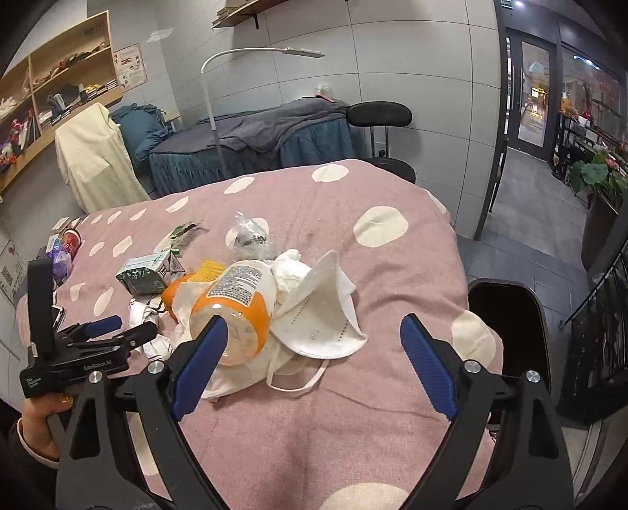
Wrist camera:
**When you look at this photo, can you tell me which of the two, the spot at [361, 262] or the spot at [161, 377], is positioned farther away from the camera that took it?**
The spot at [361, 262]

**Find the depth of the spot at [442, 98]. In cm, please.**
Roughly 85 centimetres

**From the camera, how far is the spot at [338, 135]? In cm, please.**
Roughly 102 centimetres

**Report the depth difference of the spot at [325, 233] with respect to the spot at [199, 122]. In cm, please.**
Roughly -172 centimetres

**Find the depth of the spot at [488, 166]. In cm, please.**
Roughly 91 centimetres

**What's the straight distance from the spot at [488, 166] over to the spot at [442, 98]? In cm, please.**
Roughly 40 centimetres

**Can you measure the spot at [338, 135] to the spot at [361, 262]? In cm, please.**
Roughly 94 centimetres

